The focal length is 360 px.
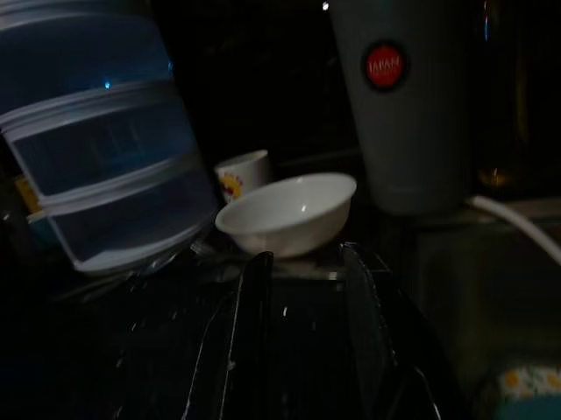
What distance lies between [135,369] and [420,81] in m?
0.339

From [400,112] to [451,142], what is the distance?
0.203ft

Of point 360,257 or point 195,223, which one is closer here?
point 360,257

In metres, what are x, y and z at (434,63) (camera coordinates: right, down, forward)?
(0.142, -0.130, 0.327)

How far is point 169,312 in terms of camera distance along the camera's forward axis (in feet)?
1.053

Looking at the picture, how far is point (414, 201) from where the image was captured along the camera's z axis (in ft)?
1.235

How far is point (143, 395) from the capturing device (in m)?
0.223

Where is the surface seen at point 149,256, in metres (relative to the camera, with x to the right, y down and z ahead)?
(-0.172, 0.069, 0.465)

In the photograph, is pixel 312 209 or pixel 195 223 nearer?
pixel 312 209

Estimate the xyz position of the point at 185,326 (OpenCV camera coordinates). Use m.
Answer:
(-0.078, 0.101, 0.291)

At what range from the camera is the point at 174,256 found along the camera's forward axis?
44.7 centimetres

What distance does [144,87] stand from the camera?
444 millimetres

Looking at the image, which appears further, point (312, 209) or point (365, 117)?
point (312, 209)

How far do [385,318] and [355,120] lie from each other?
13.84 inches

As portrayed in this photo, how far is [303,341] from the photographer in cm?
23.4

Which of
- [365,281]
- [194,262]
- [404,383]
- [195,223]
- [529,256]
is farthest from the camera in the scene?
[195,223]

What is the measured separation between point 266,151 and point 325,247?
0.870 ft

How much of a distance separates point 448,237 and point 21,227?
20.94 inches

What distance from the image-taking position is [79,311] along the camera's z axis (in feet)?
1.233

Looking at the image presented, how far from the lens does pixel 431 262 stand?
36.3 centimetres

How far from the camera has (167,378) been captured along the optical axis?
0.233m

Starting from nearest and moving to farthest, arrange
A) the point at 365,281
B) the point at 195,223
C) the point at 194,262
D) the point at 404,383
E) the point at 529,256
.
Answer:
the point at 404,383, the point at 365,281, the point at 529,256, the point at 194,262, the point at 195,223

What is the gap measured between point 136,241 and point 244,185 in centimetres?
17.2
